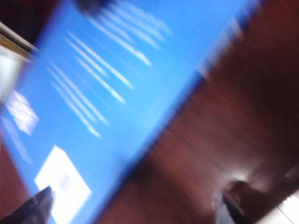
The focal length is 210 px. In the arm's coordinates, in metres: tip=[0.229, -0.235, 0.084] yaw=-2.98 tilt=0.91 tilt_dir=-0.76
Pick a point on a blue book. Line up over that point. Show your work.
Blue book: at (117, 93)
Spot straight below the gripper: (190, 184)
Offset right in the image ≈ -0.055 m
Offset up in the image ≈ 0.065 m
Image right, in the arm's axes = (cos(yaw), sin(yaw)) = (cos(-2.98), sin(-2.98)) = (-0.987, -0.161)
Image up, in the arm's axes = (-sin(yaw), cos(yaw)) = (0.161, -0.987)
Move = offset right × image right + offset up × image up = -0.055 × (-0.987, -0.161) + 0.065 × (0.161, -0.987) = (0.065, -0.055) m
New position = tip + move = (0.229, -0.235) + (0.065, -0.055) = (0.294, -0.290) m
Distance to move = √(0.065² + (-0.055)²) = 0.085 m
Lined up before moving (within 0.02 m)? 0.085 ≥ 0.02, so no
